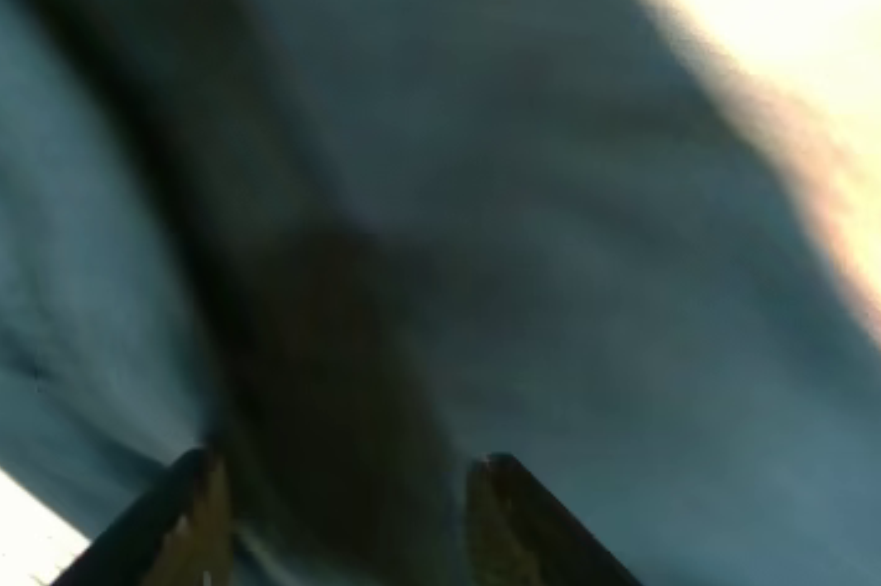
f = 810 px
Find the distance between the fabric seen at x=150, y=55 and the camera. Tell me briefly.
Depth: 4.6 inches.
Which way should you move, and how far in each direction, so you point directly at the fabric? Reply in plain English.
Needs 1.1 inches left and 1.6 inches up to point at the fabric.
